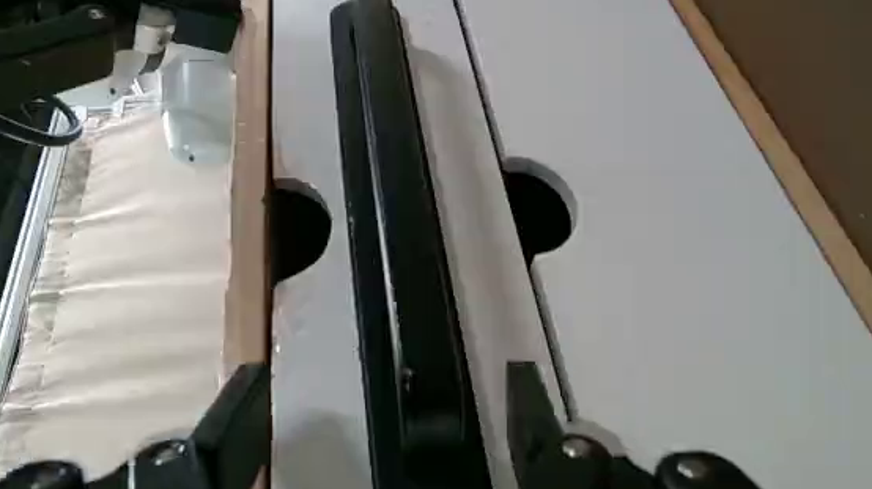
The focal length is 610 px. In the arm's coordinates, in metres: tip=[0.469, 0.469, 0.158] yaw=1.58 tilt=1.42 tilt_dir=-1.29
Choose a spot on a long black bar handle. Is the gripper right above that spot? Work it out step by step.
Long black bar handle: at (391, 260)
Going straight down, the gripper lands at: (465, 370)
Error right in the image ≈ -0.011 m
Error up in the image ≈ 0.029 m
Image right, in the arm's axes = (cos(yaw), sin(yaw)) = (cos(1.58), sin(1.58)) = (-0.009, 1.000)
Image up, in the arm's axes = (-sin(yaw), cos(yaw)) = (-1.000, -0.009)
Move = error right × image right + error up × image up = -0.011 × (-0.009, 1.000) + 0.029 × (-1.000, -0.009) = (-0.029, -0.011) m
Goal = tip + move = (0.469, 0.469) + (-0.029, -0.011) = (0.440, 0.458) m
Distance to move = √((-0.029)² + (-0.011)²) = 0.031 m
Lined up (within 0.02 m)? 0.031 ≥ 0.02, so no
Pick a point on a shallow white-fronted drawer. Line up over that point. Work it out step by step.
Shallow white-fronted drawer: at (613, 195)
Going straight down, the gripper lands at: (465, 370)
Error right in the image ≈ -0.057 m (measured parallel to the ground, though from here the point appears right of the landing spot)
Error up in the image ≈ 0.020 m
Image right, in the arm's axes = (cos(yaw), sin(yaw)) = (cos(1.58), sin(1.58)) = (-0.009, 1.000)
Image up, in the arm's axes = (-sin(yaw), cos(yaw)) = (-1.000, -0.009)
Move = error right × image right + error up × image up = -0.057 × (-0.009, 1.000) + 0.020 × (-1.000, -0.009) = (-0.019, -0.057) m
Goal = tip + move = (0.469, 0.469) + (-0.019, -0.057) = (0.450, 0.412) m
Distance to move = √((-0.019)² + (-0.057)²) = 0.060 m
Lined up before moving (within 0.02 m)? 0.060 ≥ 0.02, so no
